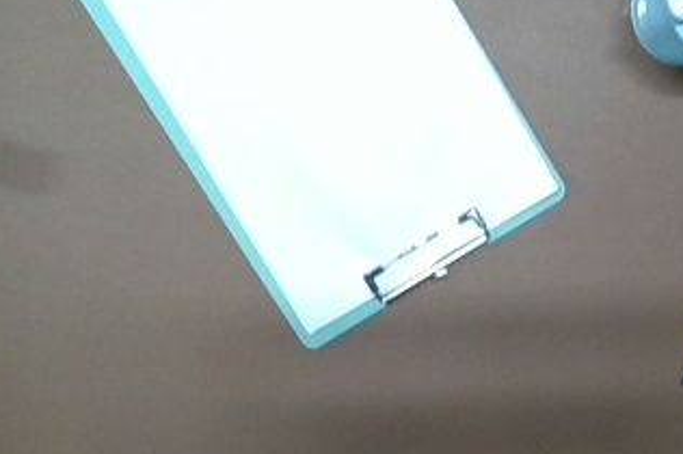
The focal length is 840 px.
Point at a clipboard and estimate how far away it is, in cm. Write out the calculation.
Position in the image: (286, 24)
Edges: (190, 170), (452, 1)
Span in pixels = √((452 − 190)² + (170 − 1)²) = 312 px
Physical span ≈ 22.1 cm
Distance = focal length × physical span / span in pixels = 840 × 22.1 / 312 = 59.5 cm
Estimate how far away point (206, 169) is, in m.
0.599
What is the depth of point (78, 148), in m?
0.598
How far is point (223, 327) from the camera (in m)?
0.613
